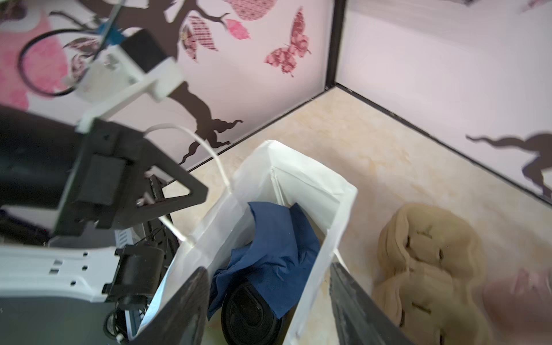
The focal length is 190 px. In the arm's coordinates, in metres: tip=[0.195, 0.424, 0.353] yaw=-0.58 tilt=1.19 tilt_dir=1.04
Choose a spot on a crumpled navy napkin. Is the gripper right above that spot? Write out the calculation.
Crumpled navy napkin: at (278, 239)
Going straight down, the gripper lands at: (291, 329)
Error right in the picture ≈ -0.006 m
Error up in the picture ≈ 0.075 m
Picture right, in the arm's axes = (cos(yaw), sin(yaw)) = (cos(-0.58), sin(-0.58)) = (0.836, -0.548)
Picture up, in the arm's axes = (-sin(yaw), cos(yaw)) = (0.548, 0.836)
Move = error right × picture right + error up × picture up = -0.006 × (0.836, -0.548) + 0.075 × (0.548, 0.836) = (0.036, 0.066) m
Goal = tip + move = (0.195, 0.424) + (0.036, 0.066) = (0.231, 0.490) m
Length of the move = √(0.036² + 0.066²) = 0.075 m
Lined up (within 0.02 m)? 0.075 ≥ 0.02, so no
